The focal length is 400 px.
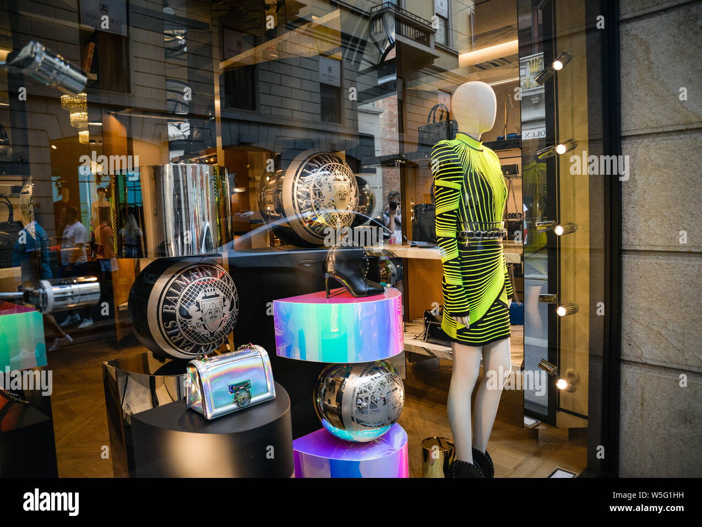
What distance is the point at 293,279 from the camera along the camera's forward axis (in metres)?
1.62

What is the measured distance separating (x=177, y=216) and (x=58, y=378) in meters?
0.77

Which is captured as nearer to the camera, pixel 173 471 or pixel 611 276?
pixel 173 471

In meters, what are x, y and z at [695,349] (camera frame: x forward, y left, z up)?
(1.30, -1.13, -0.28)

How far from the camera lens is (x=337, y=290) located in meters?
1.55

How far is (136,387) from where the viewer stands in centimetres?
123

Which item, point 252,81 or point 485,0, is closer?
point 485,0

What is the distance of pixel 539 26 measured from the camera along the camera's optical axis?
141 centimetres

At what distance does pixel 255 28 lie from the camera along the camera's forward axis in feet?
5.69

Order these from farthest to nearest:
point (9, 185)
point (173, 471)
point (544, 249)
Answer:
point (544, 249), point (9, 185), point (173, 471)

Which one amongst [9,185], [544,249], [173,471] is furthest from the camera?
[544,249]

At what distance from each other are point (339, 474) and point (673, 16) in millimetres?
1830

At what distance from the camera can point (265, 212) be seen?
1489 millimetres

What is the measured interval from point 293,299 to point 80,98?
1067 millimetres

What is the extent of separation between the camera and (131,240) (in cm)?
114

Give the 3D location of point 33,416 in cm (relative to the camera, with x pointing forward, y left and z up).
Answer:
(118, 94, -45)

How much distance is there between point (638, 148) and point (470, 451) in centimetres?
121

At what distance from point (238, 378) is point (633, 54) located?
166 cm

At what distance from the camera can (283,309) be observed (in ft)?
4.74

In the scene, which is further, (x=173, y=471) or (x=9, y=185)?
(x=9, y=185)

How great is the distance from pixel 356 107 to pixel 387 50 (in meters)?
0.25

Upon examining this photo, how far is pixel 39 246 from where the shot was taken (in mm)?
1331

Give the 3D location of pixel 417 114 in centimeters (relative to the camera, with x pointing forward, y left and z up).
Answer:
(152, -25, 57)
